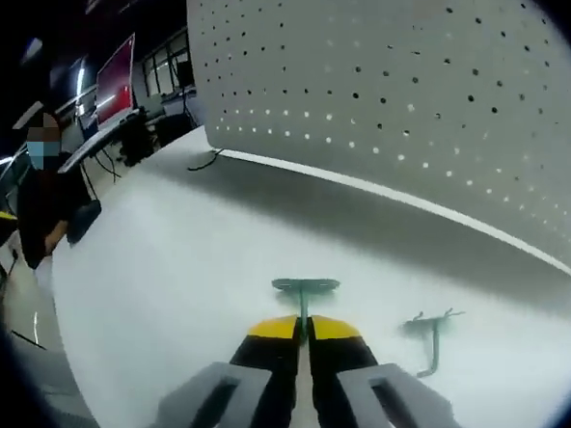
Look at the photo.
What is the distance between the camera and the pegboard at (395, 108), in mm? Close to 142 millimeters.
The green hook assembly at (305, 289) nearer to the lens than the bench at (174, 274)? True or false? true
Would you say the point at (286, 77) sits under 300 millimeters away from the camera? True or false? true
Tell me if the point at (333, 116) is farther away than the point at (279, 113). True or false? false
the camera and the point at (180, 243) less than 100 millimeters apart? True or false? false
Based on this photo, what's the distance between the point at (428, 265) and the point at (412, 348), in mm? Straight line: 73 millimeters.
